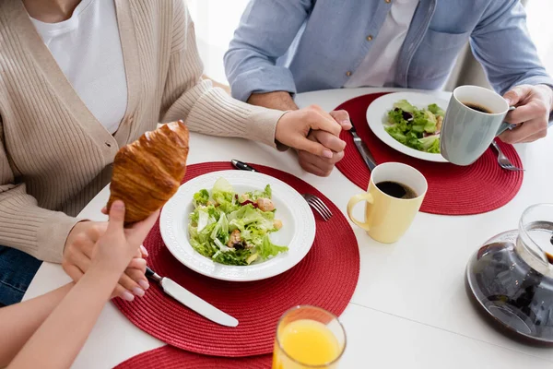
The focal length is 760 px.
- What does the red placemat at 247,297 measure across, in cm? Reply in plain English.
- That'd be about 33.6 centimeters.
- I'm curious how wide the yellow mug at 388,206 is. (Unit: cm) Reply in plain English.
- Close to 8.2 centimeters.
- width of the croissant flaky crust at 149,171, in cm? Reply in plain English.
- 8.8 centimeters wide.
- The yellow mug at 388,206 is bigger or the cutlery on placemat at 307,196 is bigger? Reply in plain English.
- The cutlery on placemat, by longest dimension.
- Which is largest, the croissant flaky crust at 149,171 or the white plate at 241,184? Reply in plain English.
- The white plate.
